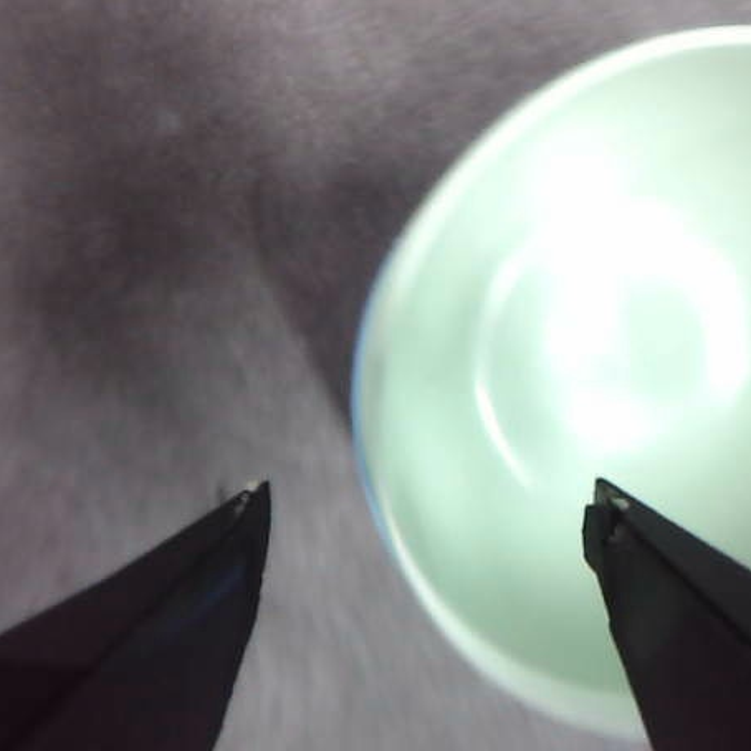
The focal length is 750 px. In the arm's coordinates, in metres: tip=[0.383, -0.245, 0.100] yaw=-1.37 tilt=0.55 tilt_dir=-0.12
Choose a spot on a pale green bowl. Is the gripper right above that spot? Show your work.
Pale green bowl: at (670, 288)
Where the gripper would land: (402, 501)
Error right in the image ≈ 0.085 m
Error up in the image ≈ 0.059 m
Image right, in the arm's axes = (cos(yaw), sin(yaw)) = (cos(-1.37), sin(-1.37)) = (0.199, -0.980)
Image up, in the arm's axes = (-sin(yaw), cos(yaw)) = (0.980, 0.199)
Move = error right · image right + error up · image up = 0.085 · (0.199, -0.980) + 0.059 · (0.980, 0.199) = (0.075, -0.072) m
Target = tip + move = (0.383, -0.245) + (0.075, -0.072) = (0.458, -0.317) m
Distance to move = √(0.075² + (-0.072)²) = 0.104 m
Lined up (within 0.02 m)? 0.104 ≥ 0.02, so no
